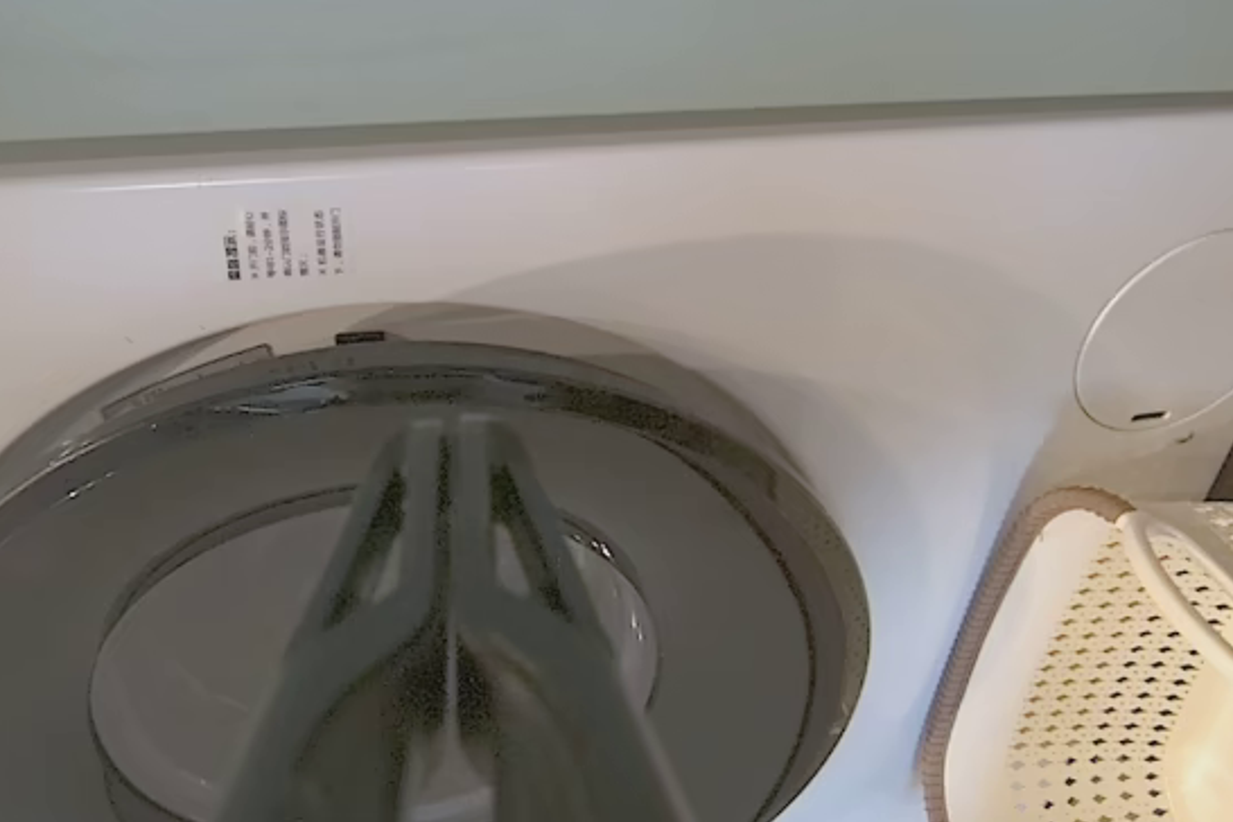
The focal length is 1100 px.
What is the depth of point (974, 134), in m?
0.435
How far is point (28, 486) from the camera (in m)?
0.413
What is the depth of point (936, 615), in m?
0.595
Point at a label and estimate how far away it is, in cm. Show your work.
Position in the image: (278, 240)
Edges: (224, 245), (348, 245)
Span in the image = 348 - 224 = 124 px
Real span ≈ 4.7 cm
Depth = focal length * real span / span in the image = 1100 * 4.7 / 124 = 41.7 cm
